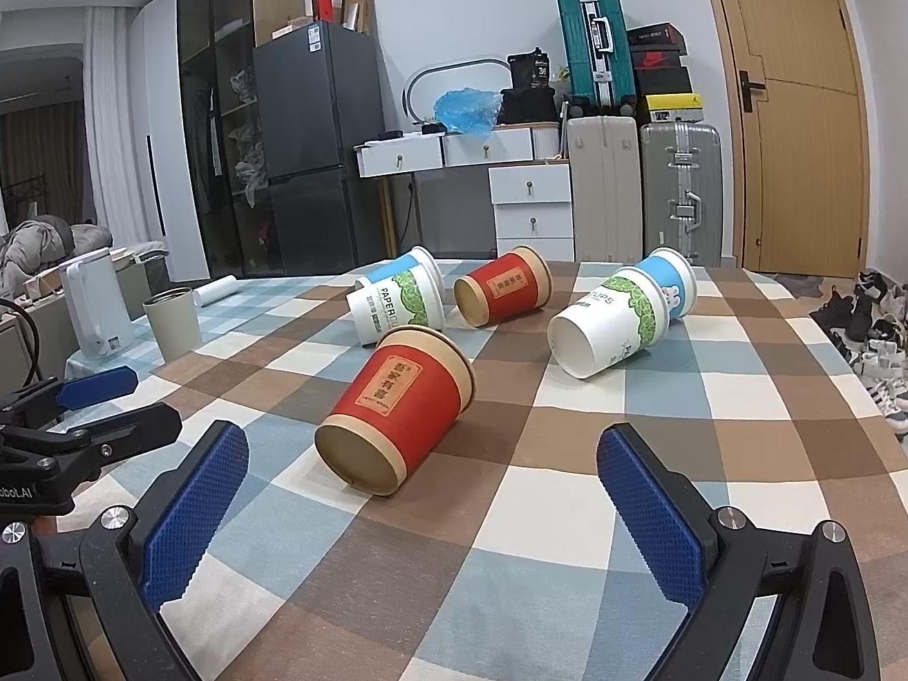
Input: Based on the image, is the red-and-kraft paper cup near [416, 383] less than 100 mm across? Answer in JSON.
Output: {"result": true}
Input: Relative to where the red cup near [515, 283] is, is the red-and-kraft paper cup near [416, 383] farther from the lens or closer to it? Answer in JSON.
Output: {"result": "closer"}
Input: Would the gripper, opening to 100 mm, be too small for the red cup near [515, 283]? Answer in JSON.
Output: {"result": false}
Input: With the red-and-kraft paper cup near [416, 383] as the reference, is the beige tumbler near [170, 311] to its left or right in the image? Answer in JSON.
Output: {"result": "left"}
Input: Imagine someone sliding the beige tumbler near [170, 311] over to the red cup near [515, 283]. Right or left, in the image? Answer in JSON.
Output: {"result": "right"}
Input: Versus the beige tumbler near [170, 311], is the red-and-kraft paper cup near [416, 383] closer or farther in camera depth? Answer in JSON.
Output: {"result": "closer"}
